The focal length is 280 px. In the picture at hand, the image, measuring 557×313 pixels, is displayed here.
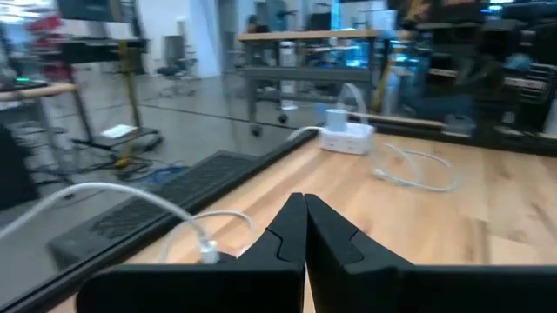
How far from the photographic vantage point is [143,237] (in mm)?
328

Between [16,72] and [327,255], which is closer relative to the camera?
[327,255]

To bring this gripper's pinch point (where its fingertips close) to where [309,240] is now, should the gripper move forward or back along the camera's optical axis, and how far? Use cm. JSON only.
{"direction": "back", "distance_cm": 2.4}

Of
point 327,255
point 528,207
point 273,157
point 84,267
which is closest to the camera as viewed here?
point 327,255

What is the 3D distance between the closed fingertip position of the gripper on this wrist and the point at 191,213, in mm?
310

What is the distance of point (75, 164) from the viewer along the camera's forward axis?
90.71 inches

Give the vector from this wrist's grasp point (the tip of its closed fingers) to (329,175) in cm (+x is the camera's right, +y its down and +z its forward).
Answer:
(7.5, 1.0, 38.8)

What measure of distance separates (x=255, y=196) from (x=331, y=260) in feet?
1.201

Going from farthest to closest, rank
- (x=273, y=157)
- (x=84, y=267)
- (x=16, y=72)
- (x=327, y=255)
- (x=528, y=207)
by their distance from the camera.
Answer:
(x=16, y=72)
(x=273, y=157)
(x=528, y=207)
(x=84, y=267)
(x=327, y=255)

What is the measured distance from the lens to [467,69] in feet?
1.614

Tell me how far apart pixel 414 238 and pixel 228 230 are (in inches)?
8.74

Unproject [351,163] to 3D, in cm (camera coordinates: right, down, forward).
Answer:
(13.5, 0.8, 54.0)

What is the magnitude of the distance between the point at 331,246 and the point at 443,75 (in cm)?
56.9

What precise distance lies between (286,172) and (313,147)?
14.1 cm

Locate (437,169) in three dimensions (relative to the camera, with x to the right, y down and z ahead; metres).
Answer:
(0.277, 0.020, 0.495)

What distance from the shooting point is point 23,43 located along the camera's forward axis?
84.80 inches

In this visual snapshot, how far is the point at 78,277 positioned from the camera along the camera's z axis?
0.264m

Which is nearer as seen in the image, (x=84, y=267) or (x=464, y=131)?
(x=84, y=267)

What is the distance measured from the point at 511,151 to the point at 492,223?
29.7cm

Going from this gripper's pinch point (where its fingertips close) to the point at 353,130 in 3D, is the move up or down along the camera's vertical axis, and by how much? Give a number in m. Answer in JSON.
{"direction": "up", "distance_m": 0.079}

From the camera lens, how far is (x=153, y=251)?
12.19 inches

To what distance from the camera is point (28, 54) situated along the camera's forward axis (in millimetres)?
2181

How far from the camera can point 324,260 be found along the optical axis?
76mm

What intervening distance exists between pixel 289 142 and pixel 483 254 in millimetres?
406

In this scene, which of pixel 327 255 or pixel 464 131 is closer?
pixel 327 255

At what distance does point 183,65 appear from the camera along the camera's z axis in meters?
4.531

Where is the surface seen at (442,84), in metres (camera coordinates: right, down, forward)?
(0.306, -0.140, 0.529)
